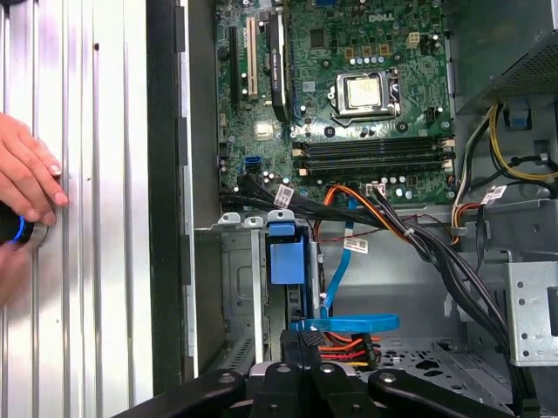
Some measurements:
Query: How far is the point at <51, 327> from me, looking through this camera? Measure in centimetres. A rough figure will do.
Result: approx. 41 centimetres
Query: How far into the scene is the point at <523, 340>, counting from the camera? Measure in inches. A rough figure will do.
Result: approx. 8 inches
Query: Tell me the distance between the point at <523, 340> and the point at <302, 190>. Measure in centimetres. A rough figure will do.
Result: approx. 23 centimetres
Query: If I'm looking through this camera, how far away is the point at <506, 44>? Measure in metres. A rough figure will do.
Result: approx. 0.27 metres
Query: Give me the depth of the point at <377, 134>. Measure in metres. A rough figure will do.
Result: approx. 0.36 metres
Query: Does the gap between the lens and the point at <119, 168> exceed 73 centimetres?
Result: no
